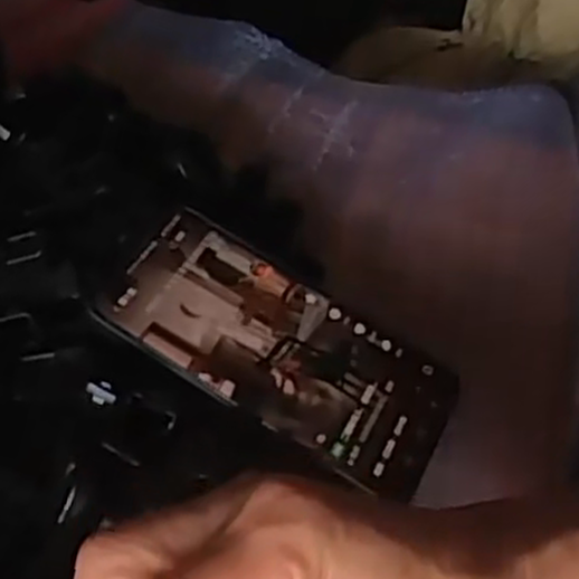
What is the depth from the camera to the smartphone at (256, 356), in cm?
40.8
